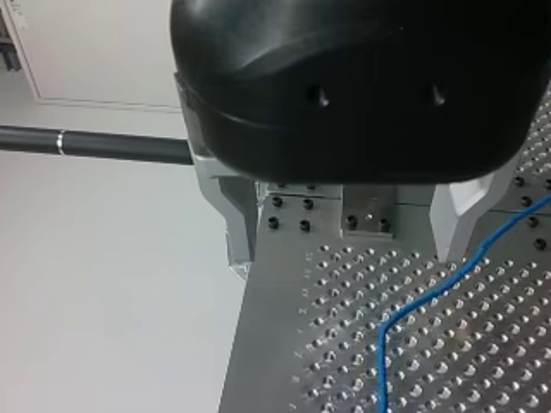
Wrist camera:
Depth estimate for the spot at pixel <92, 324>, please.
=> About 126 centimetres.
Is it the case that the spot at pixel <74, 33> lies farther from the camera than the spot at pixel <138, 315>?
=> Yes.
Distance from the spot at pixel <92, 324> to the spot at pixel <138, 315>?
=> About 11 centimetres.
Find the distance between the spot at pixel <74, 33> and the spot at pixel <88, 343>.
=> About 104 centimetres.
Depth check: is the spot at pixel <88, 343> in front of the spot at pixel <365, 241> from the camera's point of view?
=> No.
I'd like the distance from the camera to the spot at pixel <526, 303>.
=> About 41 centimetres.
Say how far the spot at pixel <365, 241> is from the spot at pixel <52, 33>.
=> About 163 centimetres.
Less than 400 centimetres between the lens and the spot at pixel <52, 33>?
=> Yes.
